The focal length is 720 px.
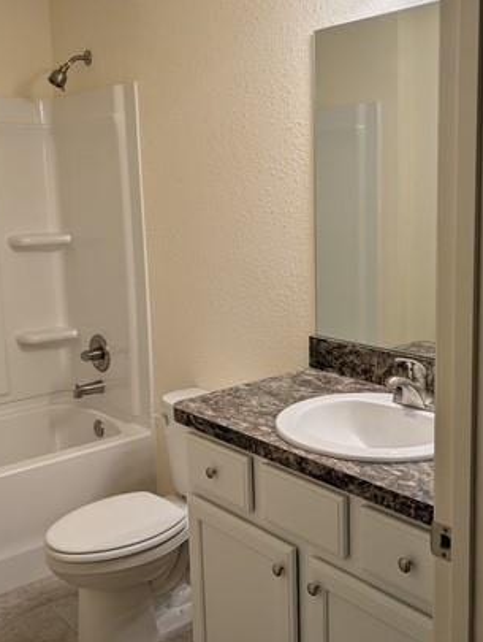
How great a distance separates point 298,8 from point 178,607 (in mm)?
2033

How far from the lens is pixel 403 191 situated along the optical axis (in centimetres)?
193

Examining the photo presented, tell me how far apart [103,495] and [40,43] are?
2110 millimetres

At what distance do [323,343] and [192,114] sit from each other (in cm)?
101

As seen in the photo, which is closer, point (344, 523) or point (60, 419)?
point (344, 523)

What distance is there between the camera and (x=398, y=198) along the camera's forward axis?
195cm

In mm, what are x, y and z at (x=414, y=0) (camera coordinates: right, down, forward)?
(441, -817, 1800)

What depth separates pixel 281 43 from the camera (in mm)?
2191

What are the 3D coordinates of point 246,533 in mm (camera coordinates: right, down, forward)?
(12, 500, 1707)

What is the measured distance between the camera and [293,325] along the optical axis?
2.32m

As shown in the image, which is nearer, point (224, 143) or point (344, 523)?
point (344, 523)

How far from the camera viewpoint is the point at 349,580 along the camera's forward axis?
1.46 meters

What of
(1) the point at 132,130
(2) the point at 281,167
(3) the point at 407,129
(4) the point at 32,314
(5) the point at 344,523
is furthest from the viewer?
(4) the point at 32,314

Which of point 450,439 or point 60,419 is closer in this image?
point 450,439

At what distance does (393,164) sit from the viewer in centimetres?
195

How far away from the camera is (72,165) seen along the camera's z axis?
3.32 m

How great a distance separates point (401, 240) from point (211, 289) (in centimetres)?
88

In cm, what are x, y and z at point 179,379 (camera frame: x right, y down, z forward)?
(-25, 23, 289)

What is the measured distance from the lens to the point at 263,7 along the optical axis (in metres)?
2.23

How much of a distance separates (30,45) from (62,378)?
5.22 ft

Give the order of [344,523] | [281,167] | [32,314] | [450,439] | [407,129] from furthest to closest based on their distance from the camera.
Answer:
[32,314], [281,167], [407,129], [344,523], [450,439]

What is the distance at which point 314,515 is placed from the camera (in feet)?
4.95

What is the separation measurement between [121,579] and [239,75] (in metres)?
1.64
